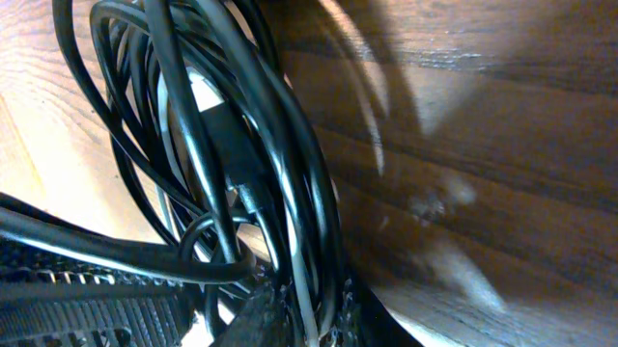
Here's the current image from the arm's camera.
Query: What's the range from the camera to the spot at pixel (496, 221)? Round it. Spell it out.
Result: six centimetres
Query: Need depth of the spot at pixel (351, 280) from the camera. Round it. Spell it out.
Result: eight centimetres
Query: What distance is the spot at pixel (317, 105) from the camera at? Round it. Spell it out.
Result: eight centimetres
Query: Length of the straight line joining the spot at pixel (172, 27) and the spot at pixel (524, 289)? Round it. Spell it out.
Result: nine centimetres
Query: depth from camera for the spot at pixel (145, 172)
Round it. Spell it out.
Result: twelve centimetres
